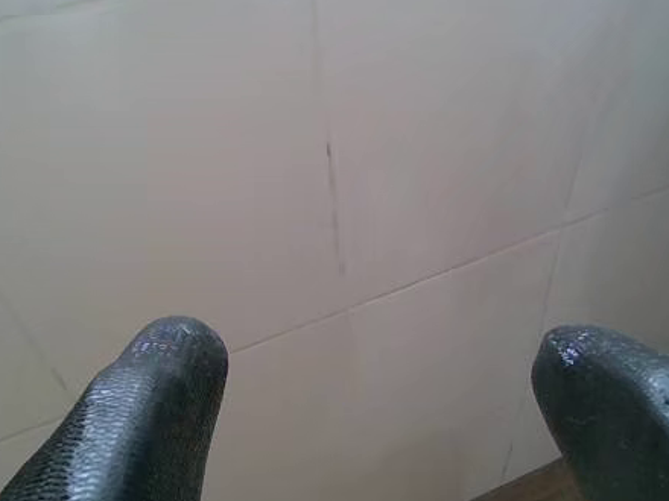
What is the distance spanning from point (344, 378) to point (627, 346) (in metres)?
0.456

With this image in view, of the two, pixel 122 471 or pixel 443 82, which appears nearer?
pixel 122 471

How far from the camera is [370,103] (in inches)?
14.24

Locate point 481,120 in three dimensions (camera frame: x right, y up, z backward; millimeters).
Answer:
(95, 84, -404)

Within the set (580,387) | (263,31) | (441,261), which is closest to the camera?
(580,387)

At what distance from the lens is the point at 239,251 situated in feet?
1.293

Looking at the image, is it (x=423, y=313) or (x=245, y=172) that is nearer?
(x=245, y=172)

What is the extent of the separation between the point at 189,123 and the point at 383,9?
11.7cm

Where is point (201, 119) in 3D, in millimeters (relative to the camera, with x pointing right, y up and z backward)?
(-69, 68, -326)

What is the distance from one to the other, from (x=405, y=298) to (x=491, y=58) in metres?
0.196

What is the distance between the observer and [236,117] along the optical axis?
33.4 cm

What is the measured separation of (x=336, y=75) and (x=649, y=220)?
0.373 m

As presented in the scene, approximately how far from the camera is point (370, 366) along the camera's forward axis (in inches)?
21.00

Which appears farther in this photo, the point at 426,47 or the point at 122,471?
the point at 426,47

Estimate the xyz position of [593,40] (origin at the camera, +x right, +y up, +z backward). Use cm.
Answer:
(16.6, 13.5, -39.9)

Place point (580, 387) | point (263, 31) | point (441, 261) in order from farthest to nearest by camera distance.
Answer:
point (441, 261) > point (263, 31) > point (580, 387)

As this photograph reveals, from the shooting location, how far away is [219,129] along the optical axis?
13.17 inches

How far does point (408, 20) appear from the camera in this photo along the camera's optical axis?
0.337 m

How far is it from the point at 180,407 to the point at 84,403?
12 millimetres

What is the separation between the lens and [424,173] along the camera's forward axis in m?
0.415

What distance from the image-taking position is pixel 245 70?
0.319 m

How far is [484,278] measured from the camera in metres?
0.519

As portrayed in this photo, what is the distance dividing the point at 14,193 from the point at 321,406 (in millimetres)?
320
